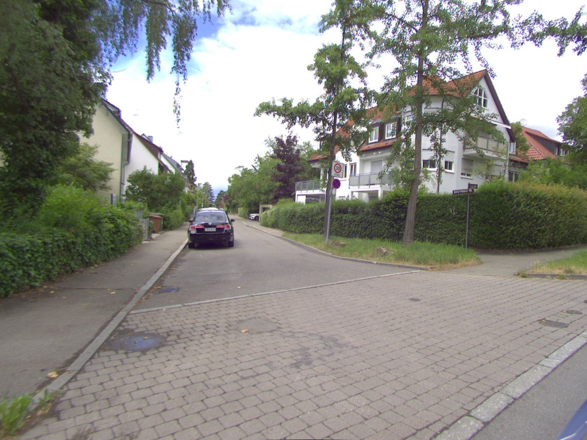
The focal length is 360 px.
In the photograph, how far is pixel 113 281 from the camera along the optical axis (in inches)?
294

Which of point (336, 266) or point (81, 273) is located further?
point (336, 266)

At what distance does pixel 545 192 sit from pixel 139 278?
49.4 feet

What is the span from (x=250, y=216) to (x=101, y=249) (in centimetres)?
4595

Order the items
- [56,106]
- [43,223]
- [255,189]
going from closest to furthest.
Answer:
1. [56,106]
2. [43,223]
3. [255,189]

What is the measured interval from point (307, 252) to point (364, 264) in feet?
12.7

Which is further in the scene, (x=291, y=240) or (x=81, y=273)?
(x=291, y=240)

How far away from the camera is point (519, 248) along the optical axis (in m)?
14.5

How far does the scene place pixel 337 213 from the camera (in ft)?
67.9

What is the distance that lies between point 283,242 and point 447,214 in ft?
25.8

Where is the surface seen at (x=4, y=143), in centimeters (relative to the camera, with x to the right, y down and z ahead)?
(-513, -132, 670)

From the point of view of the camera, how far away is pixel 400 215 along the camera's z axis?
17068mm

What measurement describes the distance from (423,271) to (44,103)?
336 inches

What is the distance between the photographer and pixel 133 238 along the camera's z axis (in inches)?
507

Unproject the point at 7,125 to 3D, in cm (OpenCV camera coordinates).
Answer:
(-520, -166, 684)

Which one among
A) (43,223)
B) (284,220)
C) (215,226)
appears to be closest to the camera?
(43,223)

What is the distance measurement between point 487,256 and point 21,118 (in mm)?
13807

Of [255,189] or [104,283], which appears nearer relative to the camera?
[104,283]

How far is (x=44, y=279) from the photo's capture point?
668cm

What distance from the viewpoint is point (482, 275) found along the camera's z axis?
886 cm

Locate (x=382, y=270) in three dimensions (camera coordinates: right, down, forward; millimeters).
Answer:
(2298, 1258, 9301)

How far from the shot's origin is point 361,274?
28.5ft

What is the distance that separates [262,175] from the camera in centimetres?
5307
